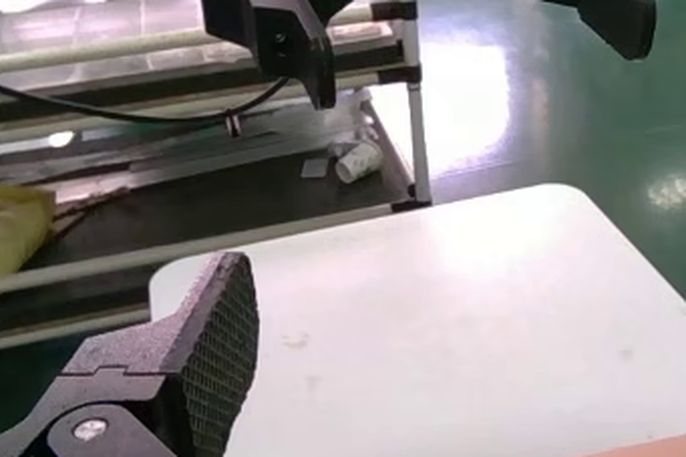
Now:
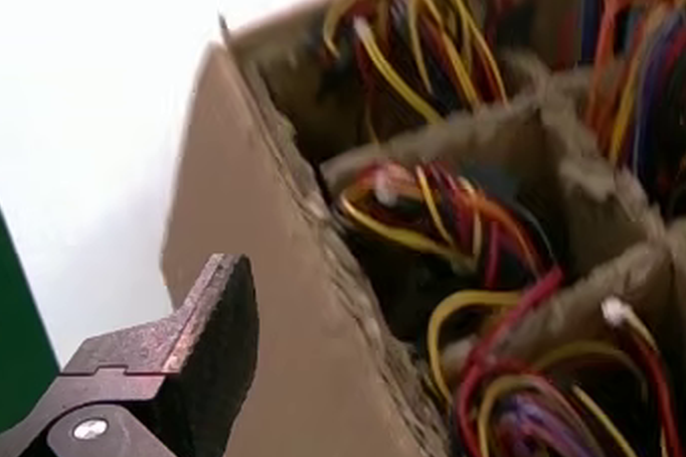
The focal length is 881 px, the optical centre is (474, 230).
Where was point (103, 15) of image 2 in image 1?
[298, 378]
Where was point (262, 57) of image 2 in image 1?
out of view
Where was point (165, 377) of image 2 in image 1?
on the gripper
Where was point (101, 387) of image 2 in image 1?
on the gripper
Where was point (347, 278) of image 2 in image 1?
out of view
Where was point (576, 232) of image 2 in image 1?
out of view
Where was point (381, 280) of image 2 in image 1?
out of view
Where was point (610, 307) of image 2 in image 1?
out of view
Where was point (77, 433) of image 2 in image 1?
on the gripper
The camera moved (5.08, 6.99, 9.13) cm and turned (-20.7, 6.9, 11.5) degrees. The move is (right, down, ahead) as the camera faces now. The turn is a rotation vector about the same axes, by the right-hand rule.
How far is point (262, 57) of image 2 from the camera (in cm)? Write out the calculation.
Match in image 1: out of view, so can't triangulate
Estimated depth ≈ 35.3 cm
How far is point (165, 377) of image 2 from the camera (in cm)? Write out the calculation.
Match in image 1: it moves with the camera, so can't triangulate
Estimated depth ≈ 11.1 cm
